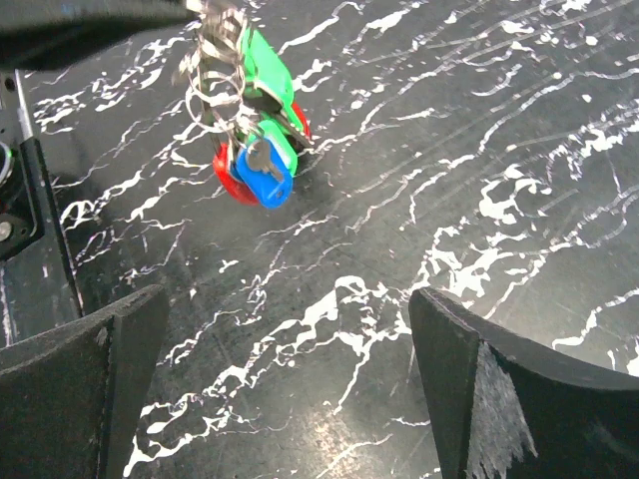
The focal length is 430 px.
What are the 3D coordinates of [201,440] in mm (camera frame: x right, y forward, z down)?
(-81, 292, 138)

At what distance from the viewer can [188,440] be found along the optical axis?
0.29 m

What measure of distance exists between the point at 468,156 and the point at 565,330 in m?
0.13

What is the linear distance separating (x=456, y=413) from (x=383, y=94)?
289mm

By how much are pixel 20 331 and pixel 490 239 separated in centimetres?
39.1

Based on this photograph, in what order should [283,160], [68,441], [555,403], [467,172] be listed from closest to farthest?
[555,403] < [68,441] < [283,160] < [467,172]

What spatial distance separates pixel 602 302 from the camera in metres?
0.26

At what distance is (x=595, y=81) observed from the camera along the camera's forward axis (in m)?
0.30

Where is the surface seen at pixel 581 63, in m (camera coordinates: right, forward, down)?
(0.186, 0.310, -0.125)

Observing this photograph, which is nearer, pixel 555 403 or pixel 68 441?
pixel 555 403

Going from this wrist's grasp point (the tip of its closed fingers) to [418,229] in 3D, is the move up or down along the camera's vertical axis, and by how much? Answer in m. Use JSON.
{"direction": "up", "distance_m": 0.026}

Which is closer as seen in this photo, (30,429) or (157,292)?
(30,429)

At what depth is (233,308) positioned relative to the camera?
1.046 ft

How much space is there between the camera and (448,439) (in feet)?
0.36

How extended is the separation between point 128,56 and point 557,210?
1.404ft

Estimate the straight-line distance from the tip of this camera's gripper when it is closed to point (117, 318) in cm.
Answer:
5.7

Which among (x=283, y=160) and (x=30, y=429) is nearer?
(x=30, y=429)

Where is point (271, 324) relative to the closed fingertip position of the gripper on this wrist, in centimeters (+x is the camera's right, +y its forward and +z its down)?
(-2.3, 15.8, 4.2)

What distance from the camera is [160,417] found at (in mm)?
306

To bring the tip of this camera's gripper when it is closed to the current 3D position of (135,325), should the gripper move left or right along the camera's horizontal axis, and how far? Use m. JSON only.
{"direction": "left", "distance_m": 0.040}

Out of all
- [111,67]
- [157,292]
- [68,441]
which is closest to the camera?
[68,441]

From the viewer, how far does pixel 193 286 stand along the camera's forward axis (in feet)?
1.09

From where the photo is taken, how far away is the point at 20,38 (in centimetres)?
15.8

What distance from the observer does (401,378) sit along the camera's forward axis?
0.892 feet

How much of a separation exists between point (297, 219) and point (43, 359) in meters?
0.25

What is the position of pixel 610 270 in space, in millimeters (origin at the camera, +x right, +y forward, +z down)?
(175, 261, 19)

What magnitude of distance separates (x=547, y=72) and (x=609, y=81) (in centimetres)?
4.0
